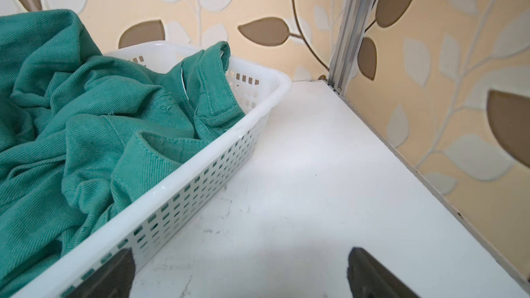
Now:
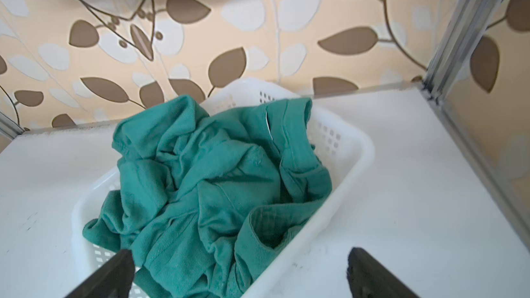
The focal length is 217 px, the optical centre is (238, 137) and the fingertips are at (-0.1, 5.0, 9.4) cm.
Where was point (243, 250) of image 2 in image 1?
[124, 167]
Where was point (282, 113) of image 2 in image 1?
[197, 59]
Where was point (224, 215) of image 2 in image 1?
[107, 157]
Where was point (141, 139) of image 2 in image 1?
out of view
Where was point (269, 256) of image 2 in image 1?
[162, 165]
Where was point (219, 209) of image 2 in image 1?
[101, 147]
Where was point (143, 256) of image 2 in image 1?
out of view
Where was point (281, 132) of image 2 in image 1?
[196, 75]
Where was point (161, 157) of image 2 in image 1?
[20, 98]
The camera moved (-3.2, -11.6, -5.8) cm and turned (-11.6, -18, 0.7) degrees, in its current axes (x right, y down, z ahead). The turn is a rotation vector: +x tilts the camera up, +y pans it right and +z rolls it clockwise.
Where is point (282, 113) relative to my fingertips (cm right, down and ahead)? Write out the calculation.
Match in image 1: (197, 59)
Lens distortion: small
With the camera's turn undone = (197, 59) rotated by (11.6, 18, -0.7) degrees = (264, 6)
Shift in y = 6 - 113 = -107 px
Pixels from centre = 6 - 137 = -131 px
Depth = (focal length * move down - pixels from centre * move ahead) / shift = (217 * (-11.6) - (-131) * (-5.8)) / (-107) = (-2517.2 - 759.8) / (-107) = -3277 / (-107) = 30.6 cm
Right of the camera: about 6.2 cm
Down from the camera: about -3.2 cm
From the fingertips = (right, down, depth) - fingertips = (6.2, -3.2, 30.6) - (-0.1, 5.0, 9.4) = (6.3, -8.2, 21.2) cm
Is that point where the fingertips would close? no
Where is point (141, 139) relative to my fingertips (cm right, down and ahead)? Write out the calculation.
Match in image 1: out of view, so can't triangulate
Depth: about 31.2 cm
Right of the camera: about -14.1 cm
Down from the camera: about 0.2 cm
From the fingertips = (right, down, depth) - fingertips = (-14.1, 0.2, 31.2) - (-0.1, 5.0, 9.4) = (-14.0, -4.8, 21.8) cm
Is that point where the fingertips would close? no
